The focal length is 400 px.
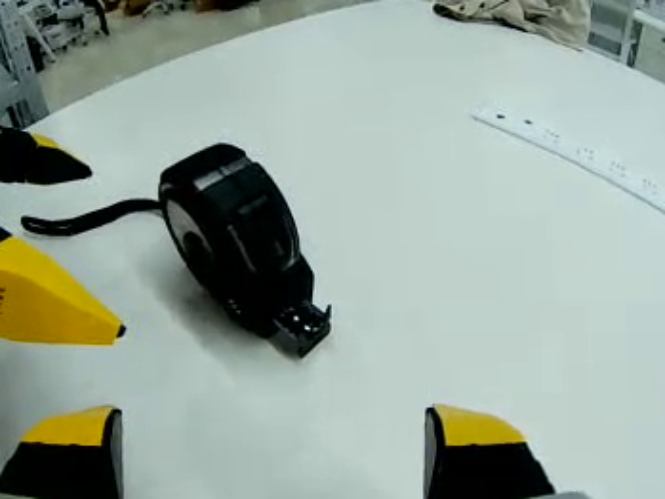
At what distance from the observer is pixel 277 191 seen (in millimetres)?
192

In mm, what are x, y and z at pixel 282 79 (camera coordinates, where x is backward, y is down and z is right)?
(-477, -216, -59)

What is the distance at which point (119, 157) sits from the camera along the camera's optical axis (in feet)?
1.153

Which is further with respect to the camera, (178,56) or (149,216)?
(178,56)

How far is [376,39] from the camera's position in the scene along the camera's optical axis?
608 mm

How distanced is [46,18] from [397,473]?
4.944 meters

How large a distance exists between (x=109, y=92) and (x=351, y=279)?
1.516 feet

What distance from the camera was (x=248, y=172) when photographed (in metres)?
0.189

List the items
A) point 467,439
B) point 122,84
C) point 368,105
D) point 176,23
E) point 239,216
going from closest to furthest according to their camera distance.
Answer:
point 467,439 → point 239,216 → point 368,105 → point 122,84 → point 176,23

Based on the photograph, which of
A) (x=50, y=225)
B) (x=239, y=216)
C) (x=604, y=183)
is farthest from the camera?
(x=604, y=183)

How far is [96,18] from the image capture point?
3.449m

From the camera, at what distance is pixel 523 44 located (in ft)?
2.146

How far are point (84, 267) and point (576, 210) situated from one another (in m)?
0.392

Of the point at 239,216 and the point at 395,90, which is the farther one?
the point at 395,90

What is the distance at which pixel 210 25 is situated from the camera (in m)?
3.274

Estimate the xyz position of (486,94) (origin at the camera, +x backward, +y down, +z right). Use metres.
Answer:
(-0.459, -0.191, 0.201)

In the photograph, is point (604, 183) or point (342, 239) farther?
point (604, 183)

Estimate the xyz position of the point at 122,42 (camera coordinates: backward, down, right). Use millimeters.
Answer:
(-3118, -1985, -1963)

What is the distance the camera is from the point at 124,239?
0.887 ft

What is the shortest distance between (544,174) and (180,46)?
329.5cm

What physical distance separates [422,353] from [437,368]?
0.012 m

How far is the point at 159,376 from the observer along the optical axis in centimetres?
19.7

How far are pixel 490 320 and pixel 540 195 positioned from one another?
5.86 inches
